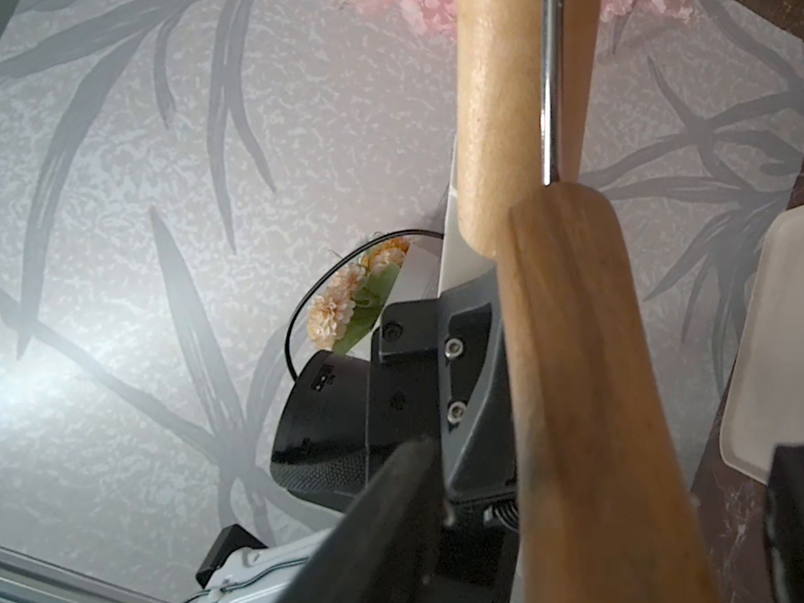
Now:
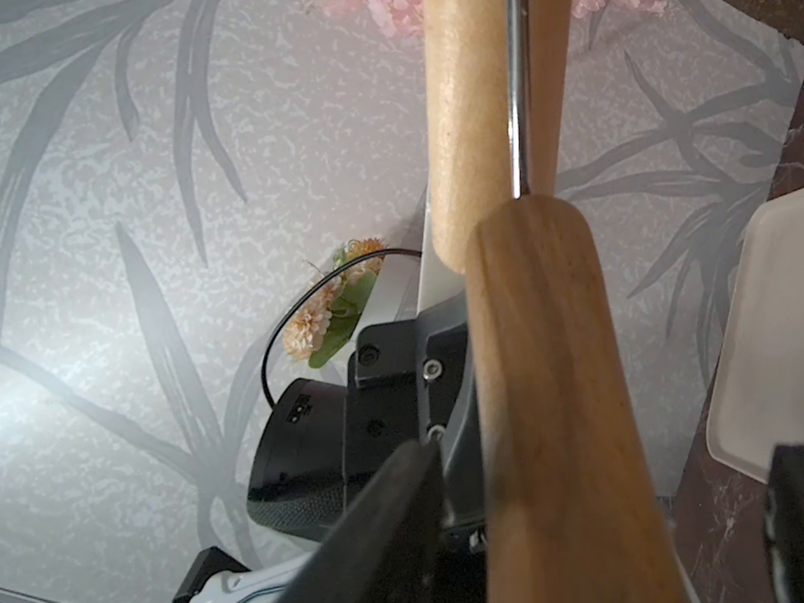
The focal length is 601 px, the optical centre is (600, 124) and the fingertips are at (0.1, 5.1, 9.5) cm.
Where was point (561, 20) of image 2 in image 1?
[592, 18]
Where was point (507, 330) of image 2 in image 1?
[538, 311]
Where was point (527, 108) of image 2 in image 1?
[559, 97]
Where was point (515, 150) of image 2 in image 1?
[545, 138]
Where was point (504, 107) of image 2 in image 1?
[536, 95]
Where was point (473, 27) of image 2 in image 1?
[507, 16]
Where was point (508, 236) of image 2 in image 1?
[540, 221]
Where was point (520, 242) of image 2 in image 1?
[551, 227]
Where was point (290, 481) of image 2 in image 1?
[313, 446]
